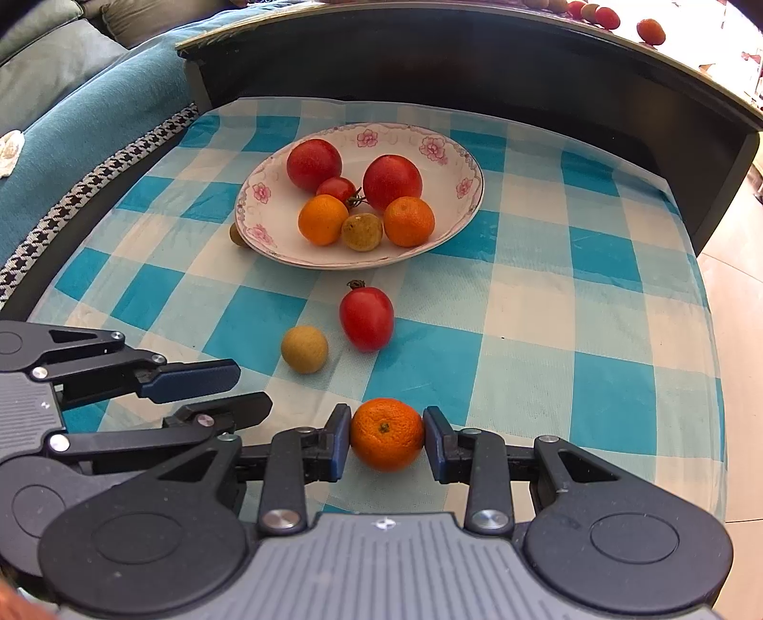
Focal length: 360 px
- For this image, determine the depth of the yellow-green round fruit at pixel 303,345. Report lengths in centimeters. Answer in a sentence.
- From the viewpoint of this photo, the yellow-green round fruit at pixel 303,345 is 18.5 centimeters away.
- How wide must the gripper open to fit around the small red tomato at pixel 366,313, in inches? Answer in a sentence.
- The small red tomato at pixel 366,313 measures 1.3 inches across.
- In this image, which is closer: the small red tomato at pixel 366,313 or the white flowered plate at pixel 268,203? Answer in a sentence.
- Of the small red tomato at pixel 366,313 and the white flowered plate at pixel 268,203, the camera is closer to the small red tomato.
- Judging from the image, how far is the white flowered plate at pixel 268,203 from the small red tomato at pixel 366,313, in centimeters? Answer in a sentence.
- The 3D distance between the white flowered plate at pixel 268,203 and the small red tomato at pixel 366,313 comes to 14.3 centimeters.
